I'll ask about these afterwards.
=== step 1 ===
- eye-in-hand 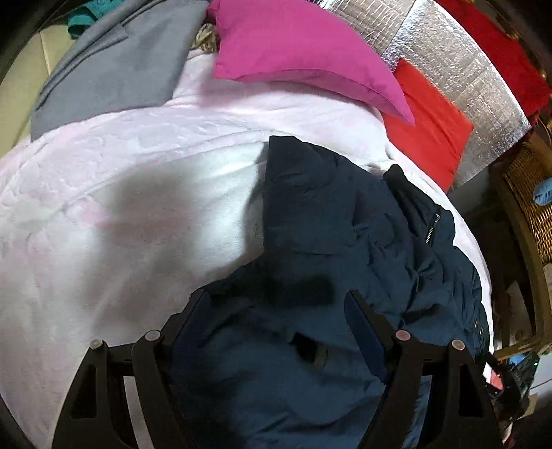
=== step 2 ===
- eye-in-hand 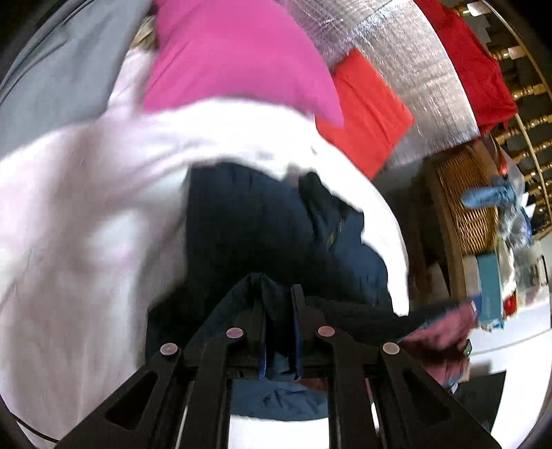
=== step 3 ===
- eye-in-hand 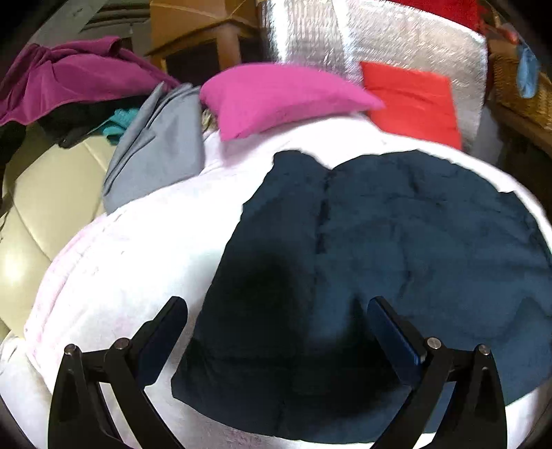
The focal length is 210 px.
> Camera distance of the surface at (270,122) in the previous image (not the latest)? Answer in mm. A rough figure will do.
359 millimeters
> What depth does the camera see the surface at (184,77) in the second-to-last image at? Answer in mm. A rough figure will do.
174 millimeters
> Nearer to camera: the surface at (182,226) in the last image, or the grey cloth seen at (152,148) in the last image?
The surface at (182,226) in the last image
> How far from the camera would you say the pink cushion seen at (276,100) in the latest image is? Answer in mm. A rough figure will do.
353 millimeters
